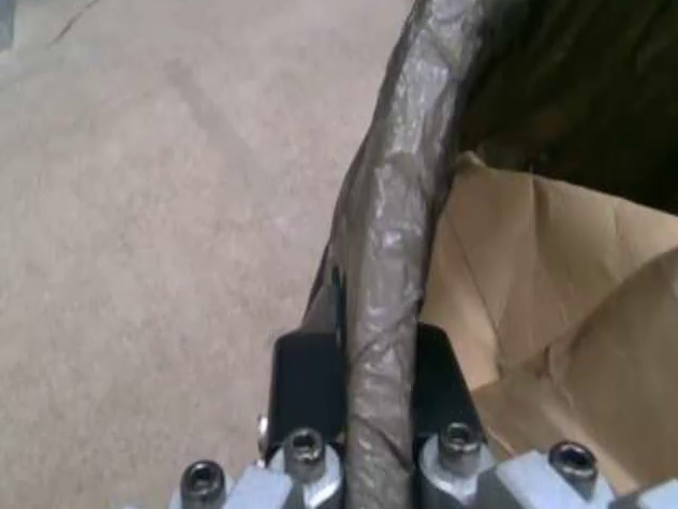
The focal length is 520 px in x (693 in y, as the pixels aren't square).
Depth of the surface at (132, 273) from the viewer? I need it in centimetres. 77.8 cm
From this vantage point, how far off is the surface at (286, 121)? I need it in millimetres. 1001 mm
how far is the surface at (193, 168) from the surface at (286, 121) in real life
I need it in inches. 7.5 in
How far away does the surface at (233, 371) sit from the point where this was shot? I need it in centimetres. 66.9 cm
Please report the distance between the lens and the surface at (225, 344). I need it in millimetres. 693 mm
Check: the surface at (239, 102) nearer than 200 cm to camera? Yes
